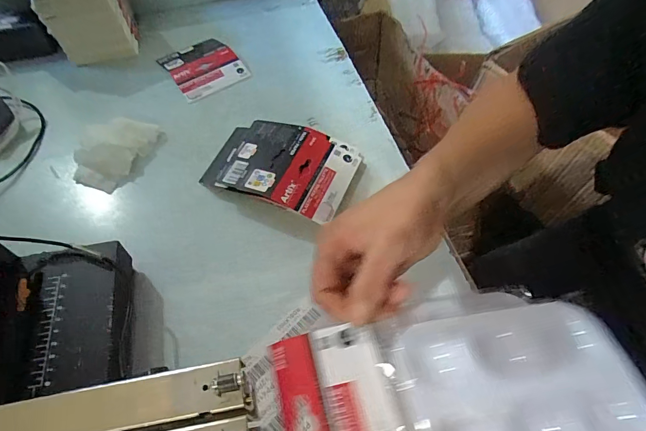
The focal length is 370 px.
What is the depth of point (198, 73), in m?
0.543
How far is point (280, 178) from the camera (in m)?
0.394
